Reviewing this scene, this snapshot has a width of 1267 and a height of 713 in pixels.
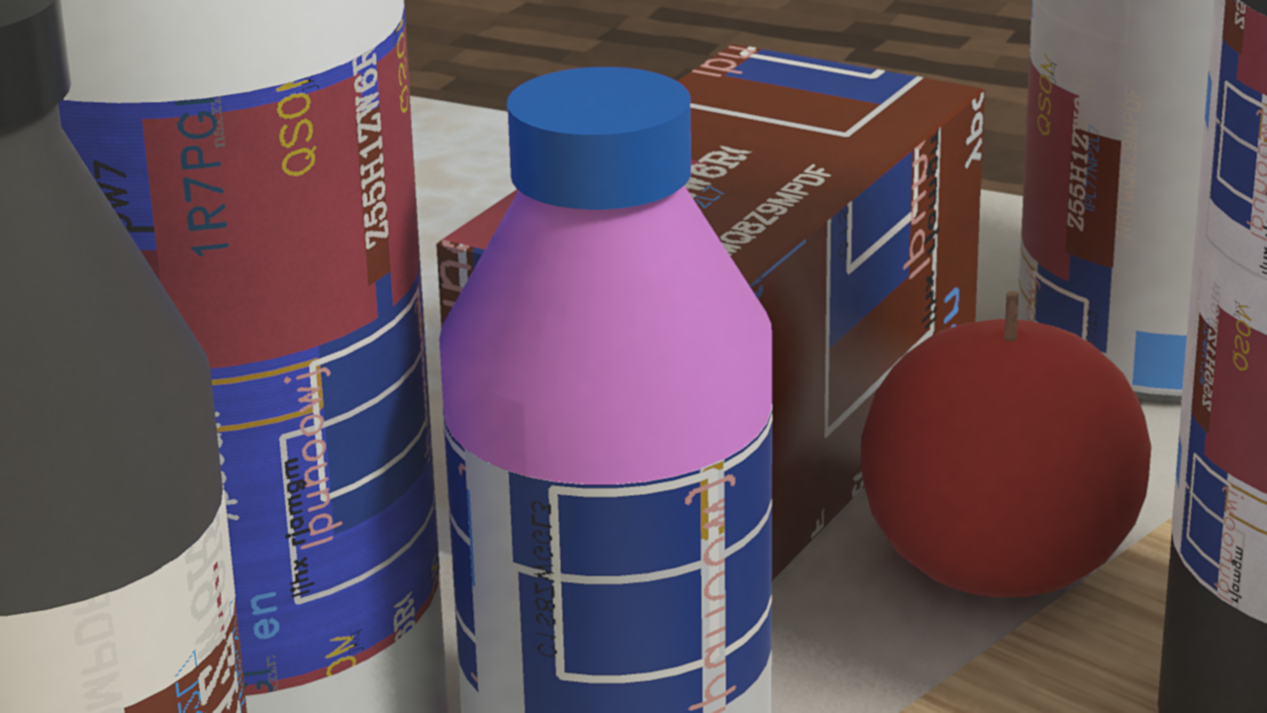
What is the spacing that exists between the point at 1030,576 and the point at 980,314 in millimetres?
151

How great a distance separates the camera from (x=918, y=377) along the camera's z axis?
541 mm

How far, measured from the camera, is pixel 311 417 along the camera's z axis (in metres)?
0.44

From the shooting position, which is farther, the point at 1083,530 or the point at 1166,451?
the point at 1166,451

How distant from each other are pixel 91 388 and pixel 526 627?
0.412 feet

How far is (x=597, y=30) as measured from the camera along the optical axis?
3.50m

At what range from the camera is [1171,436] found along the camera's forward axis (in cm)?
61.9

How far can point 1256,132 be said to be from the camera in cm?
44.3

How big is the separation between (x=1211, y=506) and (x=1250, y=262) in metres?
0.05

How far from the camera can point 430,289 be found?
69.8cm

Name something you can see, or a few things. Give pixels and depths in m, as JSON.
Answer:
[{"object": "bottle", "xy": [608, 424], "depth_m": 0.433}]

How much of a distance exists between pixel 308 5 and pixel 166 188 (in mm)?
36

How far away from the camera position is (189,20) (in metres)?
0.41

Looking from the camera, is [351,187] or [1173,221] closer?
[351,187]

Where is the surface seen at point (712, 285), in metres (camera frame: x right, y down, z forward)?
(0.013, -0.012, 0.441)

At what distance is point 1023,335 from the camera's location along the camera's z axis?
0.54 metres

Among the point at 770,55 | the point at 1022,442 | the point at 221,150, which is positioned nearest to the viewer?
the point at 221,150

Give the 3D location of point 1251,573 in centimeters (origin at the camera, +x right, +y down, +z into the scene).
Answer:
(10.9, 3.8, 47.3)
